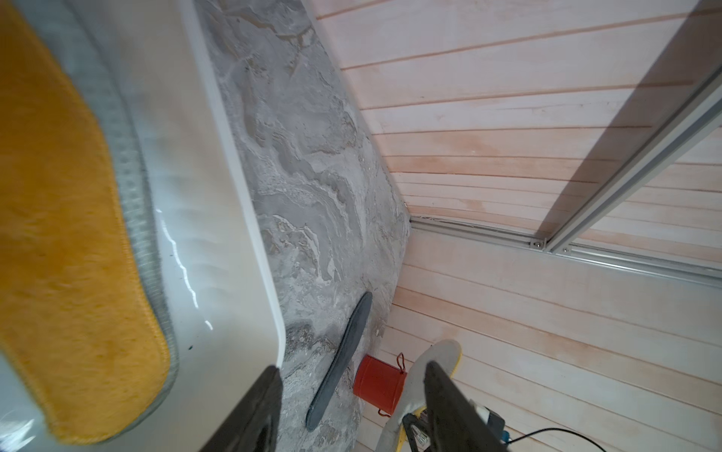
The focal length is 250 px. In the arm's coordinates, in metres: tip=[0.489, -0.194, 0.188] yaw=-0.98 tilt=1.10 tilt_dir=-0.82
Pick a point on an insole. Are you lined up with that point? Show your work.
Insole: at (84, 345)
Where the gripper would land if lowered vertically: (145, 281)
Gap right in the image: about -0.036 m
Gap up in the image: about -0.017 m
Image right, in the arm's axes = (cos(yaw), sin(yaw)) = (cos(-0.98), sin(-0.98)) = (0.557, -0.830)
Image up, in the arm's axes = (-sin(yaw), cos(yaw)) = (0.830, 0.557)
Move = gap right * image right + gap up * image up = -0.036 * (0.557, -0.830) + (-0.017) * (0.830, 0.557) = (-0.034, 0.020) m
New position = tip + move = (0.489, -0.194) + (-0.034, 0.020) = (0.455, -0.174) m
Distance to move = sqrt((-0.034)^2 + 0.020^2) = 0.039 m
Lined up (within 0.02 m)? 0.039 >= 0.02, so no
